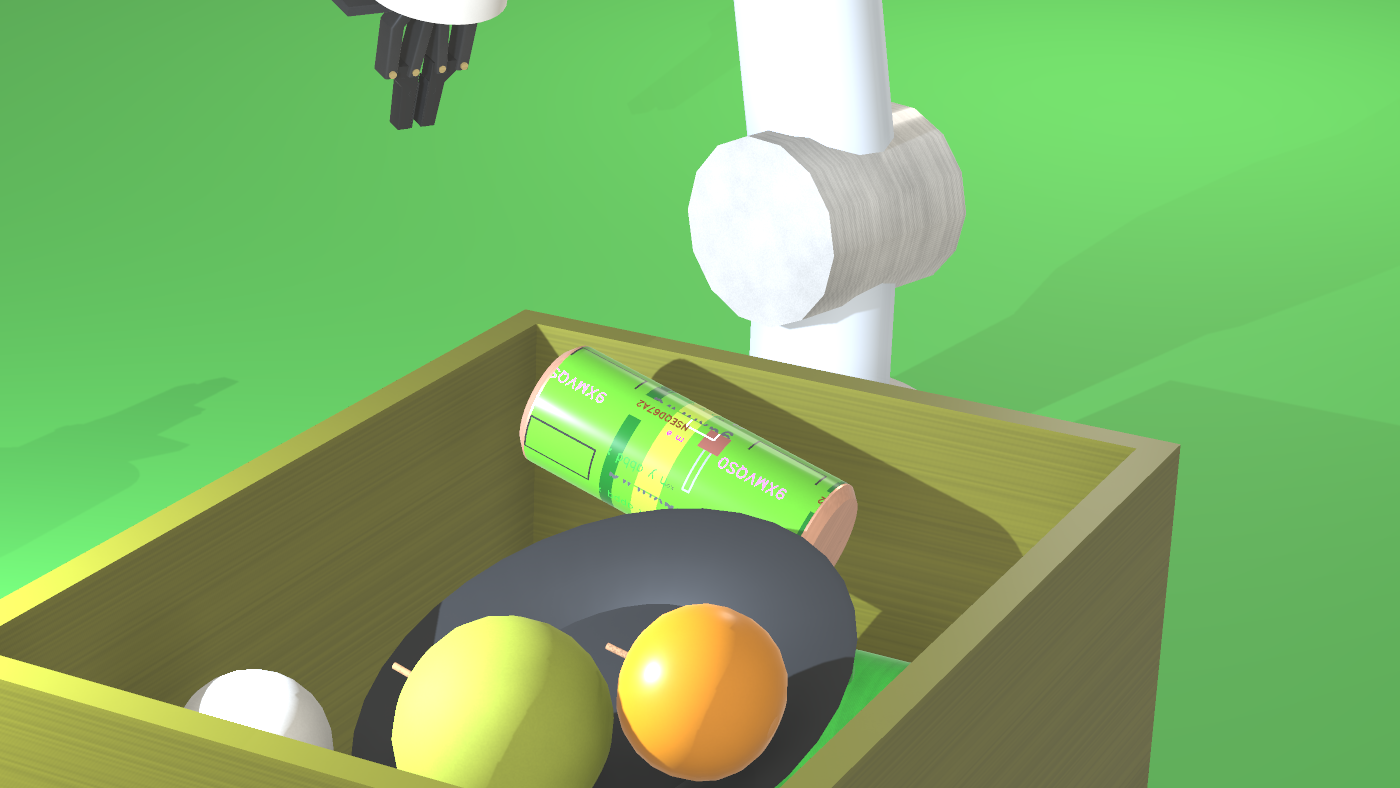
At what distance from the camera does the can at (672, 452) appear?
A: 0.48 m
B: 1.19 m
C: 0.75 m
D: 0.30 m
B

Please tell me the depth of the point at (105, 436) as seen from the camera.
A: 5.38 m
B: 2.94 m
C: 1.61 m
C

ok so the point at (582, 695) and the point at (542, 338), which one is further away from the camera in this shot
A: the point at (582, 695)
B: the point at (542, 338)
B

Please tell me the depth of the point at (1138, 766) as seen from the camera.
A: 0.41 m
B: 0.71 m
C: 2.11 m
D: 1.22 m
D

What distance is the point at (751, 709) from the camera at?
A: 1.88 m
B: 3.50 m
C: 1.01 m
C

How far from the camera would you say the point at (700, 219) is?
A: 3.36 m
B: 1.54 m
C: 0.71 m
B

